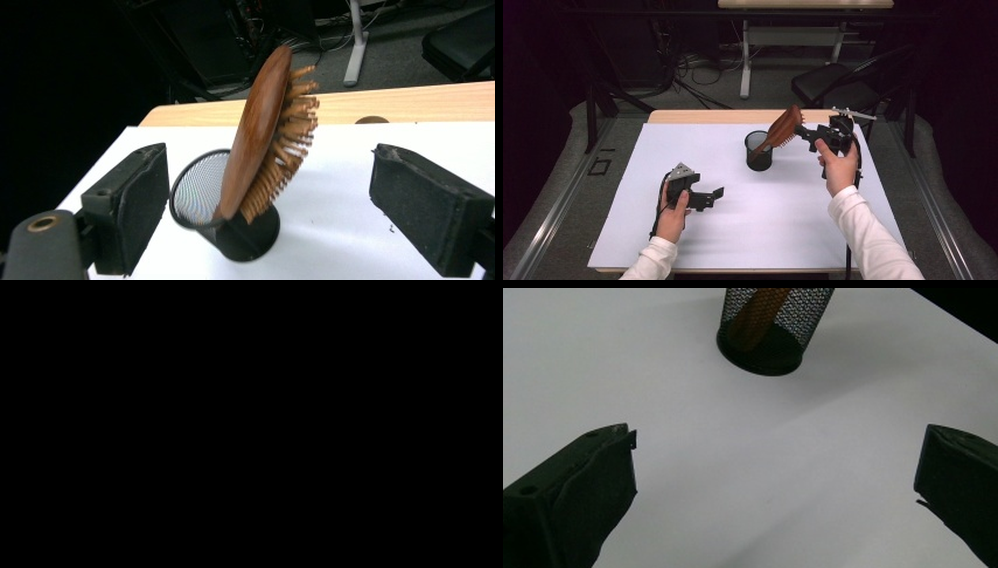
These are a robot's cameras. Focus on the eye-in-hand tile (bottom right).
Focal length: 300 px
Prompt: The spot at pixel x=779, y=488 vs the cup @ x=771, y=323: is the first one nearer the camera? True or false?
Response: true

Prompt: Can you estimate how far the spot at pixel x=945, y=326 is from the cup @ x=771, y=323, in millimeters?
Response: 342 mm

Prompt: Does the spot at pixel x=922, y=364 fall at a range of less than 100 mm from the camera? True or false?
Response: false

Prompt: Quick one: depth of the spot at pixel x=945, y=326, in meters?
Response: 0.430 m

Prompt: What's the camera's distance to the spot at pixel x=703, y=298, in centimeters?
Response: 31.7 cm

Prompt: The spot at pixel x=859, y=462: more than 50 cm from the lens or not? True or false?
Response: false

